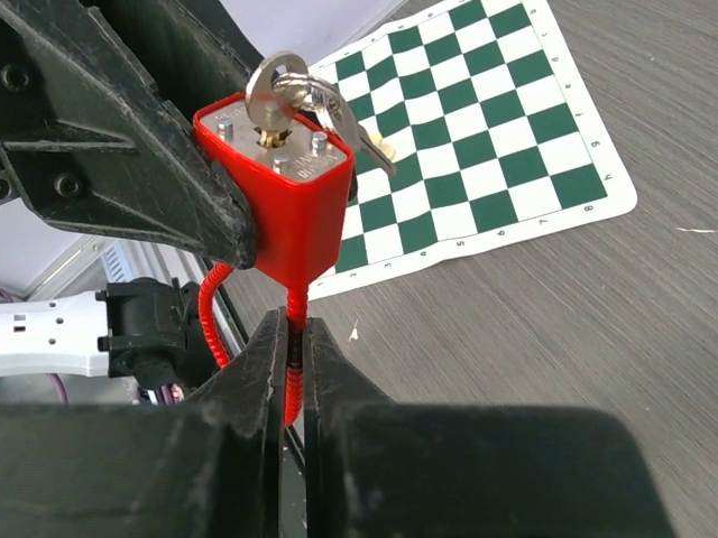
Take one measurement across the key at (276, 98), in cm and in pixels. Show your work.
Physical size ≈ 1.1 cm
Edges: (247, 87), (297, 107)
Size in pixels = √((297 − 247)² + (107 − 87)²) = 54 px
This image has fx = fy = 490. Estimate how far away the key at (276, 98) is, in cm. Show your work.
Depth = focal length × physical size ÷ size in pixels = 490 × 1.1 ÷ 54 = 10.0 cm
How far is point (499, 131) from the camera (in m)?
0.484
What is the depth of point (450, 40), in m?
0.553
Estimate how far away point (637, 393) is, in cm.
35.7
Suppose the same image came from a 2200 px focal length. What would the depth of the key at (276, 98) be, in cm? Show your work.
Depth = focal length × physical size ÷ size in pixels = 2200 × 1.1 ÷ 54 = 44.8 cm
